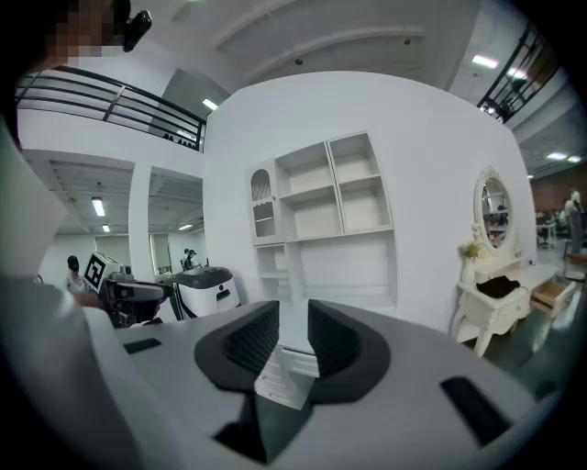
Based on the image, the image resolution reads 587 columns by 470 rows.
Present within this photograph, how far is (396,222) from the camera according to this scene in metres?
0.695

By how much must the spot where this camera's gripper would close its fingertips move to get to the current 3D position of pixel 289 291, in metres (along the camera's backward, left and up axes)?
(-1.118, 0.025, -0.484)

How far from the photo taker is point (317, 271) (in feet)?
3.672

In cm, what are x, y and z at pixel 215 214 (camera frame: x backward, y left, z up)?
(-166.5, 101.7, 25.2)

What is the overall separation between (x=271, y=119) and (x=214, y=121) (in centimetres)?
136.2

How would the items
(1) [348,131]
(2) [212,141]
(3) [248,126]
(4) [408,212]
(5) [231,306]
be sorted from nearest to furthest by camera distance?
(4) [408,212] < (1) [348,131] < (5) [231,306] < (3) [248,126] < (2) [212,141]

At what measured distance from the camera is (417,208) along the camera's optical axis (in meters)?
0.646

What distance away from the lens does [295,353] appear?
0.535 m

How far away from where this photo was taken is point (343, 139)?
2.519ft

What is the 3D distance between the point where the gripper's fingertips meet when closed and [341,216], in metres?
0.766

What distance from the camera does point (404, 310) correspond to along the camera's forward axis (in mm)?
649

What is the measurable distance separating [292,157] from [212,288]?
1.273 metres

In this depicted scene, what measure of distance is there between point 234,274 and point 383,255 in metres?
1.542

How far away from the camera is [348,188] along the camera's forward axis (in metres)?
0.897

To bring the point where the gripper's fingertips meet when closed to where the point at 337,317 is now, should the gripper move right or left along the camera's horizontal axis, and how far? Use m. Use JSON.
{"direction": "right", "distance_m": 0.035}

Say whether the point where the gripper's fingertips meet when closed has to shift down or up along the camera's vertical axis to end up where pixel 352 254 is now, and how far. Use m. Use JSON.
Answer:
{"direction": "down", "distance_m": 0.108}

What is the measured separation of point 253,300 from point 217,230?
3.179ft

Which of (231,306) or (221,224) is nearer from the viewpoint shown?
(231,306)

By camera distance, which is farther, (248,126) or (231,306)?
(248,126)

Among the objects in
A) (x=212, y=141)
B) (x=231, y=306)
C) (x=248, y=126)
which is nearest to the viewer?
(x=231, y=306)

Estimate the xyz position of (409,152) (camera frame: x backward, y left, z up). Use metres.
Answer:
(-0.680, -0.777, 0.538)

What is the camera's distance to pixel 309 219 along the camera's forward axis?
3.709ft

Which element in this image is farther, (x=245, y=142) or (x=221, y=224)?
(x=221, y=224)

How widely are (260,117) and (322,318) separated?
1889 mm

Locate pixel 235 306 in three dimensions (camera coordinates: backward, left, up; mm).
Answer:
(-1249, 582, -735)

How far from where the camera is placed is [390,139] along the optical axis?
75.2 cm

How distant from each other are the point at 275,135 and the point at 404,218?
1.329 metres
